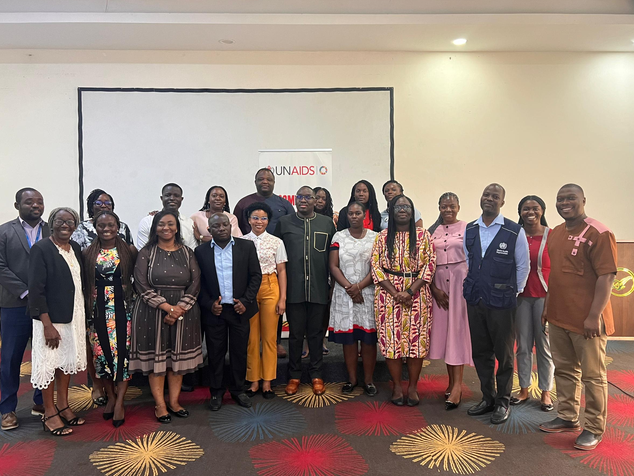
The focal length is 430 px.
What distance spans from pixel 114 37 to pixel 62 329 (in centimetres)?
386

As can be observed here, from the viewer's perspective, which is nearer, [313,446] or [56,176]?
[313,446]

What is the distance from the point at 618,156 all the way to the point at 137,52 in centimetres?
662

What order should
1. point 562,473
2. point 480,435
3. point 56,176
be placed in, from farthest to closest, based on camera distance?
1. point 56,176
2. point 480,435
3. point 562,473

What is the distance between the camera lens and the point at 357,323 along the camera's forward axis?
358 cm

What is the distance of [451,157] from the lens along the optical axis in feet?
19.1

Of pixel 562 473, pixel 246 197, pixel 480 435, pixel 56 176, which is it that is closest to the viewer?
pixel 562 473

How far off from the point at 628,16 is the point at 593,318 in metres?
4.19

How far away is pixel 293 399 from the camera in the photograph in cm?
359

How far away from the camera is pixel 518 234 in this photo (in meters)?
3.05

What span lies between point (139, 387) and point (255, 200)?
79.6 inches

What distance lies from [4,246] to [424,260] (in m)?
3.16

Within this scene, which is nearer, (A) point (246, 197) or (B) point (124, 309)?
(B) point (124, 309)

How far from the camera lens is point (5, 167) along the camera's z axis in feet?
18.6

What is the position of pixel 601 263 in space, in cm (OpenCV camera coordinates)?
(178, 16, 267)

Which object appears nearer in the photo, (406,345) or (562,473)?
(562,473)

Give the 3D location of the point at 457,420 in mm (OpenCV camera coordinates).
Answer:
(1043, 1348, 3190)

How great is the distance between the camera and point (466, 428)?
10.1 feet

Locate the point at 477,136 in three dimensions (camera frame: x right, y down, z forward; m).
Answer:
(2.18, -1.38, 5.81)

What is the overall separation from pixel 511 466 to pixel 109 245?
3.05 m

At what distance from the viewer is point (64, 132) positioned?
569cm

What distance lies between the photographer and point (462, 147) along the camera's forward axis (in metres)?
5.80

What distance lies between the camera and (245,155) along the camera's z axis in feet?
18.9
